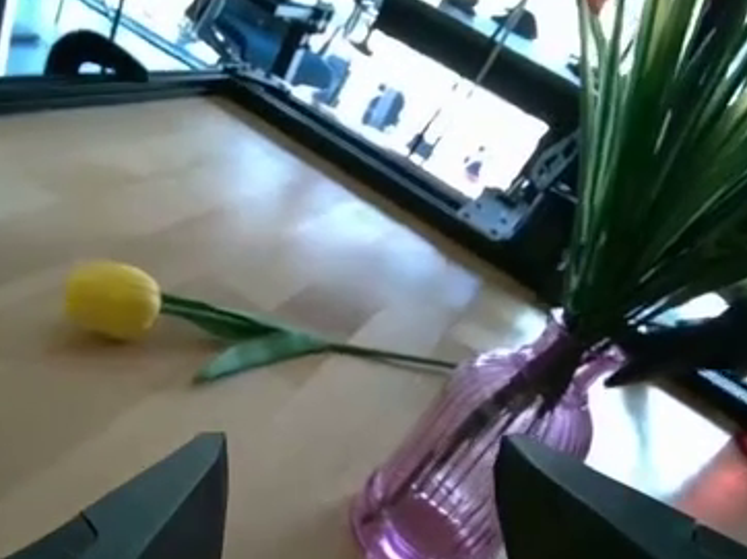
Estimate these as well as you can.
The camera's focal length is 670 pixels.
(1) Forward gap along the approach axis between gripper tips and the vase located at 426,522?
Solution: approx. 5.4 in
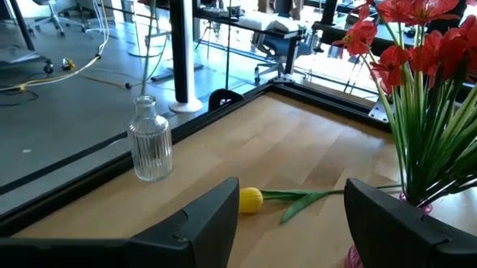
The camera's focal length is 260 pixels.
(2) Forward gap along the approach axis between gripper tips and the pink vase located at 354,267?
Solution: approx. 5.9 in
